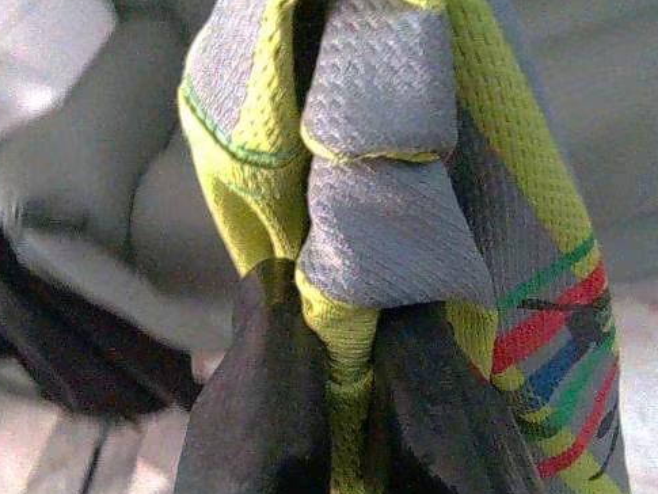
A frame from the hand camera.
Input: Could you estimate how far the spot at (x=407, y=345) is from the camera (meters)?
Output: 0.07 m
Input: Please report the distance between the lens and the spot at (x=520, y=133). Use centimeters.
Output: 8 cm
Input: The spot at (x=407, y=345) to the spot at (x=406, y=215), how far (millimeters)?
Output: 16 mm
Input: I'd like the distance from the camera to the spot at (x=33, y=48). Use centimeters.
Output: 81 cm
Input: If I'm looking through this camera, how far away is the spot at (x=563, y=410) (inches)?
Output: 4 in
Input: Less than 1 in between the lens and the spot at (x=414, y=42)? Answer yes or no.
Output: No
